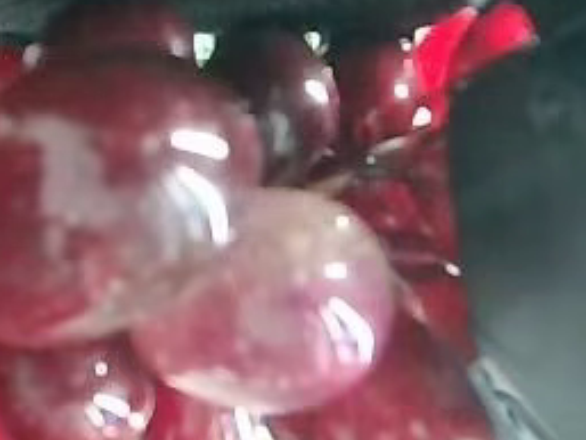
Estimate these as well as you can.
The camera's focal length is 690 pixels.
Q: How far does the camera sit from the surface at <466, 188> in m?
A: 0.072 m
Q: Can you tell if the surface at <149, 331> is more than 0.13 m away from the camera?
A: no
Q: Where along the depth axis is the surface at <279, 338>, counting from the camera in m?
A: 0.066 m
